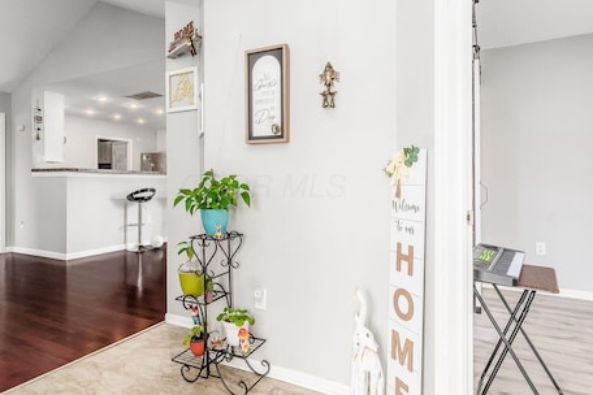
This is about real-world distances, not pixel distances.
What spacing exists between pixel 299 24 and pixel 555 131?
2990 millimetres

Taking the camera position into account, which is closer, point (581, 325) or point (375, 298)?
point (375, 298)

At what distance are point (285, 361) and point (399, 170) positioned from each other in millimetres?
1249

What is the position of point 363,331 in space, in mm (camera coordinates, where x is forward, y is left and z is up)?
(1777, -306, -633)

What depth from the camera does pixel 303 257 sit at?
204cm

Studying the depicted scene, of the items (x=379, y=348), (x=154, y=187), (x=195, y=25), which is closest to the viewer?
(x=379, y=348)

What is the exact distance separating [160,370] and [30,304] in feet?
6.21

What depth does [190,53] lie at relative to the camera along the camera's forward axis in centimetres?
267

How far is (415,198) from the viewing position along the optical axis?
1.63 metres

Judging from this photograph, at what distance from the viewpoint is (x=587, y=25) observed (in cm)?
334

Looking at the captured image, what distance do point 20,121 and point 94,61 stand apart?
1.97m

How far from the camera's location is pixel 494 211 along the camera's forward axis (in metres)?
3.92

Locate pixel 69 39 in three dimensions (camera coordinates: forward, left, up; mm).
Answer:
(4693, 3171, 2204)

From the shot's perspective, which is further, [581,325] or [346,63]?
[581,325]

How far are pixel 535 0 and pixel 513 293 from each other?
258 cm

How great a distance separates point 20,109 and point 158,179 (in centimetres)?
235

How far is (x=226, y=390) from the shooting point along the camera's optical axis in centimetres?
195

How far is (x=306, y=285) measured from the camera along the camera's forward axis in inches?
80.0

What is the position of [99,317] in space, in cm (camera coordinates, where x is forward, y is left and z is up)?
(287, 163, -99)

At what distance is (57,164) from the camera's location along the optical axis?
5.36m

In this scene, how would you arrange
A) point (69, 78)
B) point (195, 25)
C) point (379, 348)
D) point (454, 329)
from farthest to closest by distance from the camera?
point (69, 78), point (195, 25), point (379, 348), point (454, 329)

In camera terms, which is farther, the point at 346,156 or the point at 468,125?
the point at 346,156

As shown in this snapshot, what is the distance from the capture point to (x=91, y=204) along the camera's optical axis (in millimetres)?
5112
